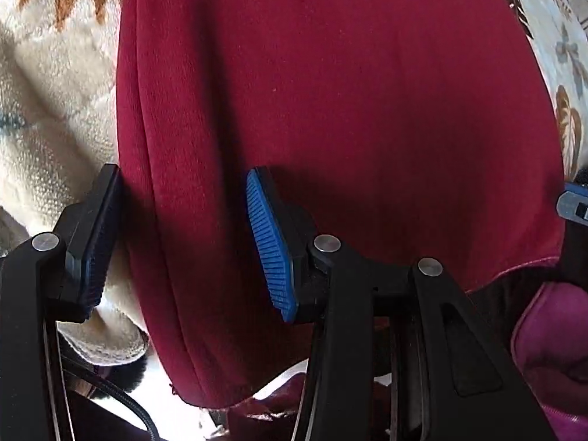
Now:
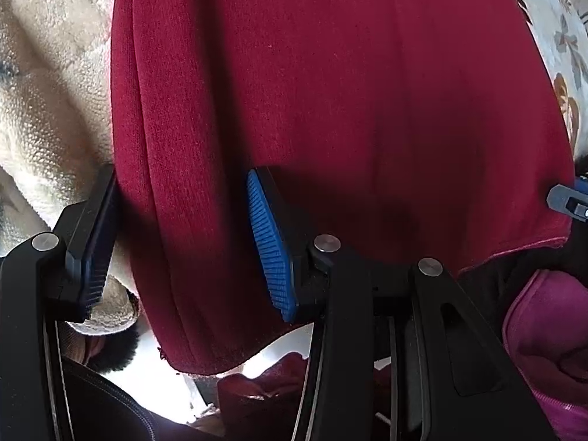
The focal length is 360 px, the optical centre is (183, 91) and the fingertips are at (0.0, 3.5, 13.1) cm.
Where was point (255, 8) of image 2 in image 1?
[258, 51]
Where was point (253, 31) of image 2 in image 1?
[257, 75]
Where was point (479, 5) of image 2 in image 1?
[479, 21]
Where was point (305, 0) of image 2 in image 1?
[308, 39]
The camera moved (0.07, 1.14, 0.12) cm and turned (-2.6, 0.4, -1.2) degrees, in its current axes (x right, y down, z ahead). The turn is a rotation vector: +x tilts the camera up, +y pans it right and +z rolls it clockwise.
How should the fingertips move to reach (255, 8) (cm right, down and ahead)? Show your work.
Match in image 1: (258, 51)
Lens distortion: too large to triangulate
Estimated depth ≈ 14.1 cm
Right of the camera ≈ 2.9 cm
Down from the camera ≈ -3.4 cm
Offset = (right, down, depth) - fingertips = (2.9, -3.4, 14.1) - (0.0, 3.5, 13.1) = (2.9, -6.9, 1.0) cm
If I closed now, would that point be between the fingertips? no
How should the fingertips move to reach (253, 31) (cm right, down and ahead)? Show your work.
Match in image 1: (257, 75)
Lens distortion: small
Corrected for the turn = (257, 75) rotated by (2.6, -0.4, 1.2) degrees = (255, 60)
Disparity in y = 60 - 31 = 29 px
Pixels from centre = 60 - 91 = -31 px
Depth = (focal length × move down - pixels from centre × move ahead) / disparity = (360 × 1.14 - (-31) × 0.12) / 29 = (410.4 - (-3.72)) / 29 = 414.12 / 29 = 14.3 cm
Right of the camera = (x - centre x) × depth / focal length = (253 - 183) × 14.3 / 360 = 2.8 cm
Down from the camera = (y - centre y) × depth / focal length = (31 - 91) × 14.3 / 360 = -2.4 cm
Offset = (right, down, depth) - fingertips = (2.8, -2.4, 14.3) - (0.0, 3.5, 13.1) = (2.8, -5.9, 1.2) cm
If I closed now, would that point be between the fingertips? no
